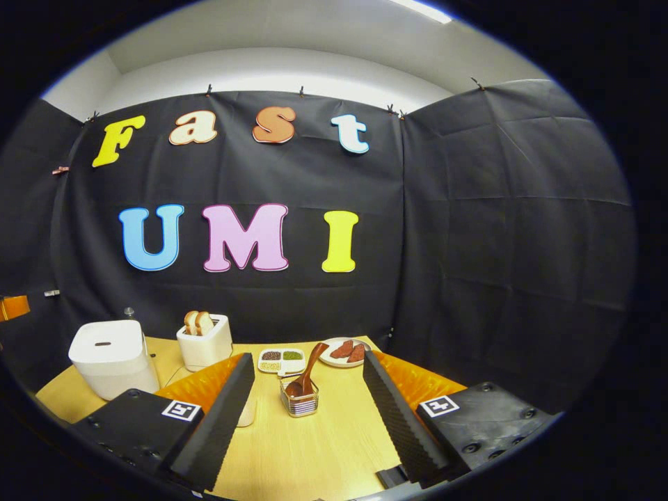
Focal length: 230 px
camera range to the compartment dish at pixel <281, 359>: 673mm
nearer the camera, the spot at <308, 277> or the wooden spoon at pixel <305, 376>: The wooden spoon at pixel <305, 376>
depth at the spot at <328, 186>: 998mm
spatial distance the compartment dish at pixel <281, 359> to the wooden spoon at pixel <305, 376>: 263mm
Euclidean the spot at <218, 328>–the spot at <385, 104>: 1725mm
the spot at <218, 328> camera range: 615mm
